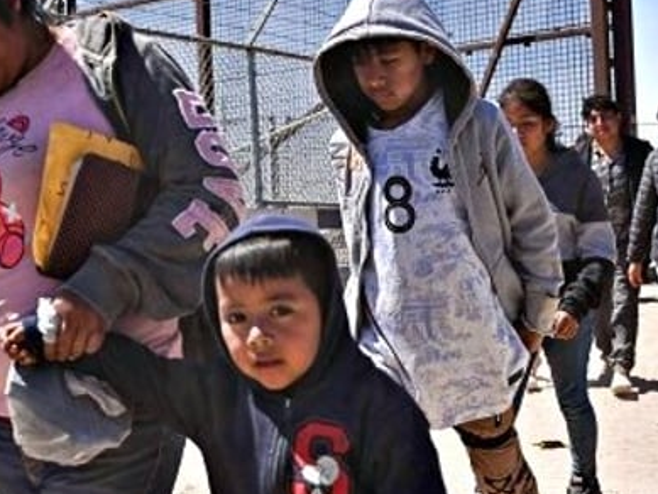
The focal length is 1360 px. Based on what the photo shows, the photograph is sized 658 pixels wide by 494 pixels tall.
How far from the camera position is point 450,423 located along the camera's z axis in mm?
3556

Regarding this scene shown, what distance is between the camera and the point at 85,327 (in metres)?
2.37

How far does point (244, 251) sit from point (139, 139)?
0.36 m

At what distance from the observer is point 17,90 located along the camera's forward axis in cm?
265

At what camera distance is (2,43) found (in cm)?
260

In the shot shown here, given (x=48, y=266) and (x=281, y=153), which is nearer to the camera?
(x=48, y=266)

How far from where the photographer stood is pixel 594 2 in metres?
11.7

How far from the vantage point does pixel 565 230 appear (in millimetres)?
5196

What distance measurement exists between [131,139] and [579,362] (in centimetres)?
308

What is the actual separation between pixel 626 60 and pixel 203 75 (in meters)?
3.81

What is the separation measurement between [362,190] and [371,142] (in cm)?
13

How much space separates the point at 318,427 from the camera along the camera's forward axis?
7.74ft

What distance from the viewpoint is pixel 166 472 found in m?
2.67

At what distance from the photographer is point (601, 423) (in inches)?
306

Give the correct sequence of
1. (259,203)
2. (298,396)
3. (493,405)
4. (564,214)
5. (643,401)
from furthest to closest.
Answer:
(259,203), (643,401), (564,214), (493,405), (298,396)

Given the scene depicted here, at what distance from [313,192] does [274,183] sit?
758 mm

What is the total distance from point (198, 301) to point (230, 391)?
0.19 m

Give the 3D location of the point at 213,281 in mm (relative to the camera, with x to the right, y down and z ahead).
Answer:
(-207, 62, 2459)

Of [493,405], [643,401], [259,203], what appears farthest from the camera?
[259,203]

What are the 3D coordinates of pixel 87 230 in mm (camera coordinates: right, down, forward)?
(-444, -30, 2514)

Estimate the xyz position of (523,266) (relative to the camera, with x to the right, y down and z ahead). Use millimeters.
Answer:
(549, 55, 3806)

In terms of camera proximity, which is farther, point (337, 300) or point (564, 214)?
point (564, 214)

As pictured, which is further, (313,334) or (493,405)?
(493,405)
